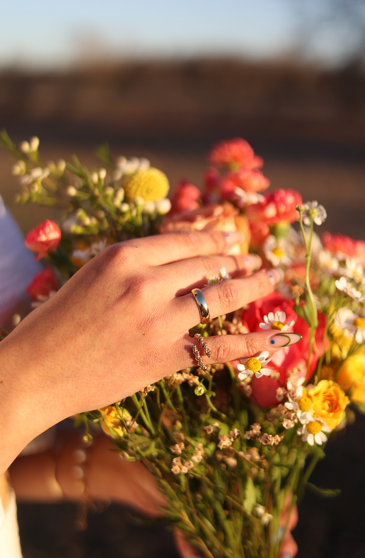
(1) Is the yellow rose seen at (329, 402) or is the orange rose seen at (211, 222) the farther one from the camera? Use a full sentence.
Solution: Of the pair the yellow rose seen at (329, 402) and the orange rose seen at (211, 222), the one farther out is the orange rose.
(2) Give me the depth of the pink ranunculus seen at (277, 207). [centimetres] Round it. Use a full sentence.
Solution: From the lens, the pink ranunculus seen at (277, 207) is about 34 centimetres away.
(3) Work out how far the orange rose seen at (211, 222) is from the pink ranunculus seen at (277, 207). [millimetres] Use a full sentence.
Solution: Measured in 3D, the distance from the orange rose seen at (211, 222) to the pink ranunculus seen at (277, 207) is 45 millimetres.
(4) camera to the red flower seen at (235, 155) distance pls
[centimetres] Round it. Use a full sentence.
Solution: The distance between the lens and the red flower seen at (235, 155) is 42 centimetres.
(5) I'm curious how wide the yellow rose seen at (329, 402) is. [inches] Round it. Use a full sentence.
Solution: Measured across, the yellow rose seen at (329, 402) comes to 1 inch.
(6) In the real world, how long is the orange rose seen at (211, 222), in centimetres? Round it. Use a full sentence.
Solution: The physical length of the orange rose seen at (211, 222) comes to roughly 6 centimetres.
